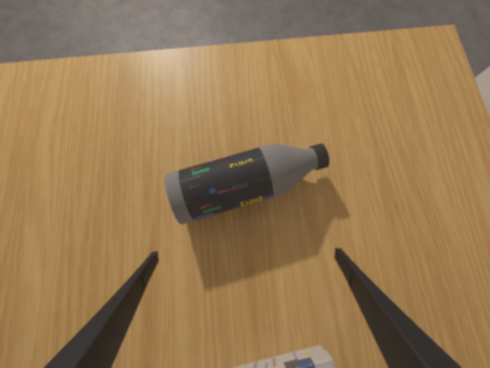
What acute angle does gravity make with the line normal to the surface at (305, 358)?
~90°
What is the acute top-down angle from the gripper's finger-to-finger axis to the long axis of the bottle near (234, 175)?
~16°
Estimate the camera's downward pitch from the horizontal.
~74°
